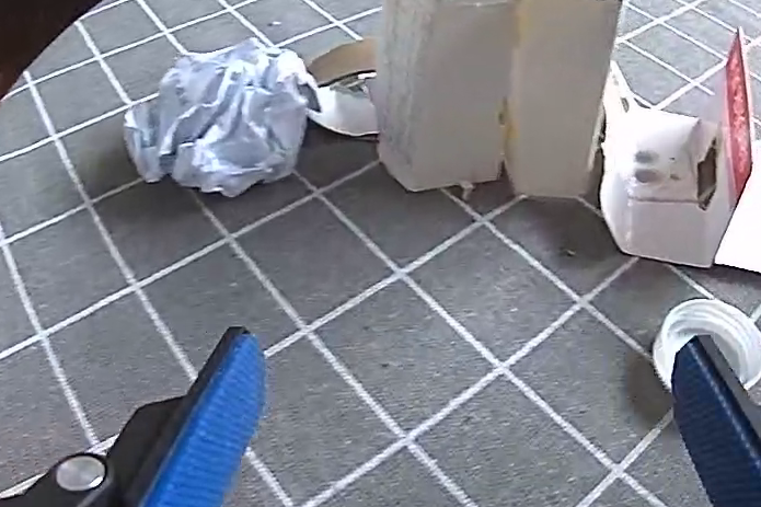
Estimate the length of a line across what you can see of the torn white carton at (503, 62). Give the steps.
Real size ≈ 6.6 cm
Endpoints: (379, 52), (607, 71)
Apparent size = √((607 - 379)² + (71 - 52)²) = 229 px
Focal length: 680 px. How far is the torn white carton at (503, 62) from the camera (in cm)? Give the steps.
Depth = focal length × real size / apparent size = 680 × 6.6 / 229 = 19.6 cm
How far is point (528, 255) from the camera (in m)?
0.199
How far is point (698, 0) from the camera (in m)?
0.342
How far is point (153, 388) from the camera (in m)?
0.152
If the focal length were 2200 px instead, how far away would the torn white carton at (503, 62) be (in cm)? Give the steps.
Depth = focal length × real size / apparent size = 2200 × 6.6 / 229 = 63.4 cm
